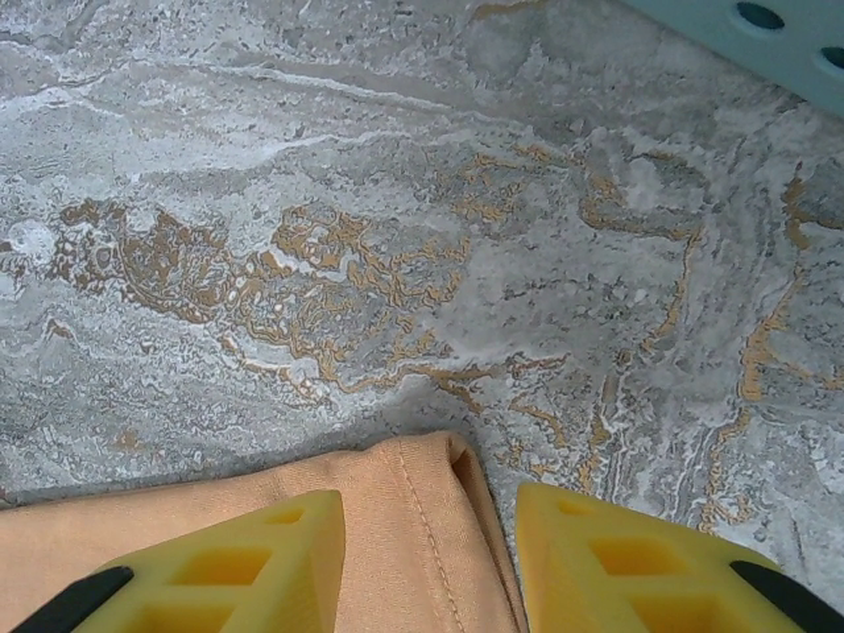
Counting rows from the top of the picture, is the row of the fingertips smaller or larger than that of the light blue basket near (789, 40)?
larger
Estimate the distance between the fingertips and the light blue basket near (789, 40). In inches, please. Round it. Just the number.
4
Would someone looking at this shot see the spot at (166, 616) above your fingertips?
no
